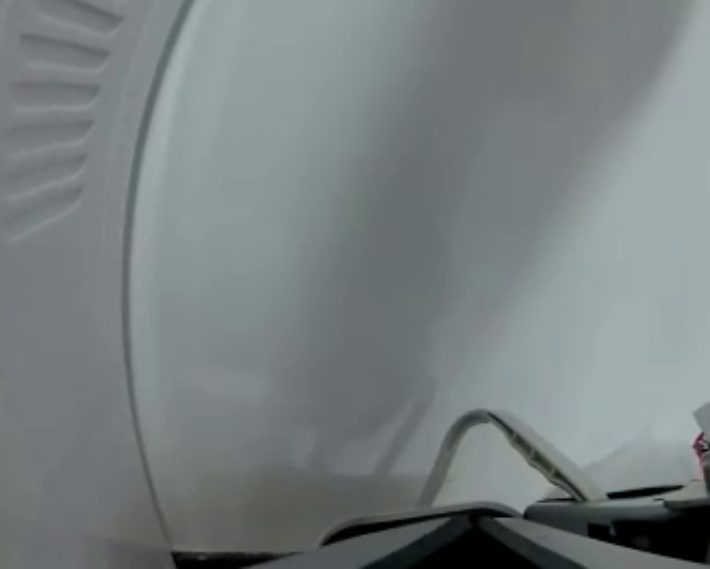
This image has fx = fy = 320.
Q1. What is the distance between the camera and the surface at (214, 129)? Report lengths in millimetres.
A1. 185 mm

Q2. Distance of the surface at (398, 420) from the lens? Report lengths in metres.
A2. 0.294 m

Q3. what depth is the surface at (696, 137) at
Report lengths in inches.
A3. 7.4 in

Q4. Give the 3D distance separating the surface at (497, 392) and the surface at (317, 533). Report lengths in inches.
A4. 12.3 in

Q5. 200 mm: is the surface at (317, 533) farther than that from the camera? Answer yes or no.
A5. yes

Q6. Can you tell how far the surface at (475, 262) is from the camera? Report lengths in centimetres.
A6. 23.3 cm

